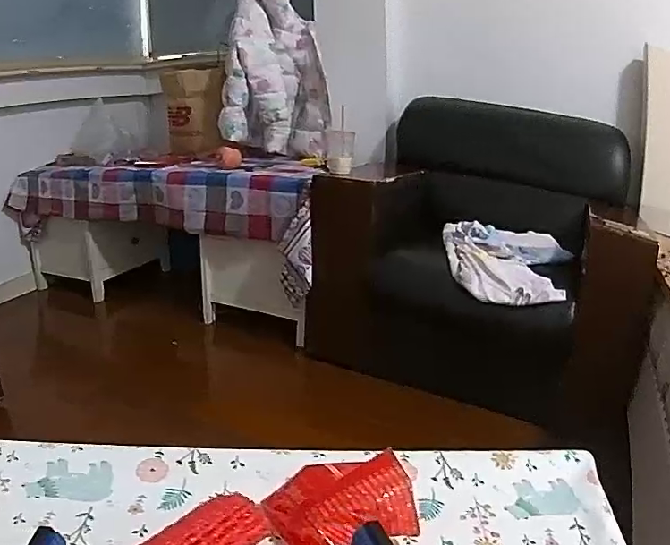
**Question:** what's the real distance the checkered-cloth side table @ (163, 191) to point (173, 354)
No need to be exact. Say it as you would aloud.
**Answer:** fifty-two centimetres

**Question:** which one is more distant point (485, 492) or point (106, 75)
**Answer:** point (106, 75)

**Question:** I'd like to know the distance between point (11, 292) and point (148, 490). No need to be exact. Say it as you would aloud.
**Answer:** two hundred two centimetres

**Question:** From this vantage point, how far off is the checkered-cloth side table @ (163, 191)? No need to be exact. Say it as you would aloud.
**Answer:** one hundred sixty-eight centimetres

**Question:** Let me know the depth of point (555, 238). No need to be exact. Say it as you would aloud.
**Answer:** one hundred fifty-eight centimetres

